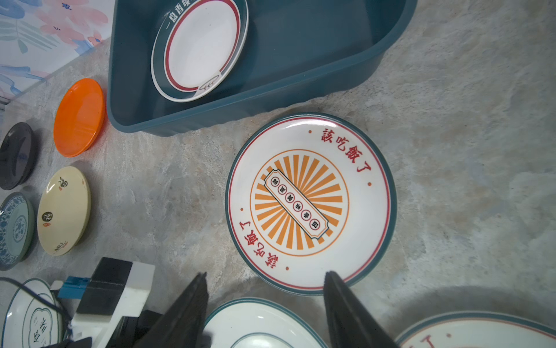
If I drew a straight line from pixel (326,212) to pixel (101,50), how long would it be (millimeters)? 549mm
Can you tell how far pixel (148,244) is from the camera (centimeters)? 29.7cm
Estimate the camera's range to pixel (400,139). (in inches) 7.8in
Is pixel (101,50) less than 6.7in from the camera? Nope
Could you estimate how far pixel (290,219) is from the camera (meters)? 0.222m
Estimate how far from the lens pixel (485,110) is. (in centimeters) 17.9cm
